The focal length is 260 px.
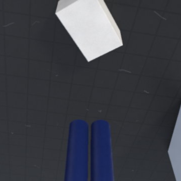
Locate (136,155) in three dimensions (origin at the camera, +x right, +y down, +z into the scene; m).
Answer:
(0.062, 0.088, 0.347)

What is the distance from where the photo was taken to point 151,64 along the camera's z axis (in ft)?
0.835

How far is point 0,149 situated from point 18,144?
28mm

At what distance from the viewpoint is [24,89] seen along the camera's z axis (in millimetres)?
275

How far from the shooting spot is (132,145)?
33.3 cm

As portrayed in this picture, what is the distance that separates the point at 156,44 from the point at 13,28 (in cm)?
13.2

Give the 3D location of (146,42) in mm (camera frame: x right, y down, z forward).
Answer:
(51, -44, 239)

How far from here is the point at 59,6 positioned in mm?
200

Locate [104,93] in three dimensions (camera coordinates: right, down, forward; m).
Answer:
(0.015, 0.004, 0.278)

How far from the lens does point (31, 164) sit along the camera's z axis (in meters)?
0.361

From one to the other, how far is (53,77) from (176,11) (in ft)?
0.431

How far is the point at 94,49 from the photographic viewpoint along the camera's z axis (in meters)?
0.213

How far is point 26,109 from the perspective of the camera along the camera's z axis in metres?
0.293

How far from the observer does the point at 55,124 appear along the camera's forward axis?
309 millimetres

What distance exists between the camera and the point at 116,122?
0.307 meters
